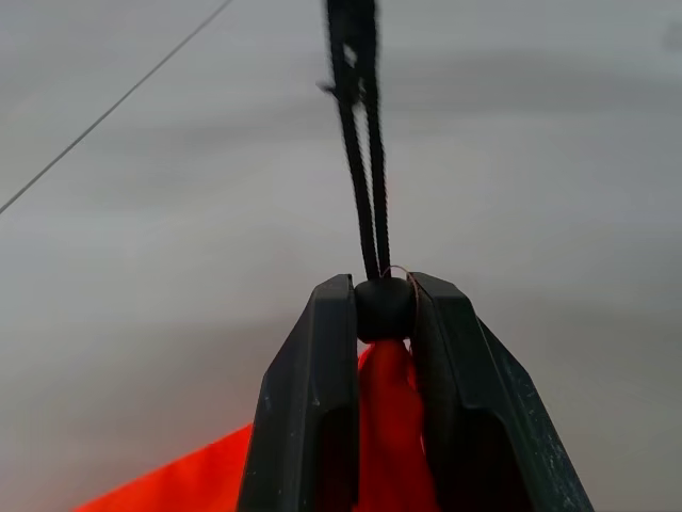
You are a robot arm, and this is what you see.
Prompt: camera to the spot at (317,305) distance pls
Response: ~77 mm.

Prompt: If I drew a straight line from the spot at (453,387) to the spot at (538,417), how long would it be?
Response: ~13 mm.

Prompt: Ranking the spot at (392,360) and the spot at (453,387) by distance from the camera, which comes out farther?
Response: The spot at (392,360).

Prompt: Does the spot at (360,308) appear closer to the camera than the spot at (538,417) in this picture? True or false?
Response: False.

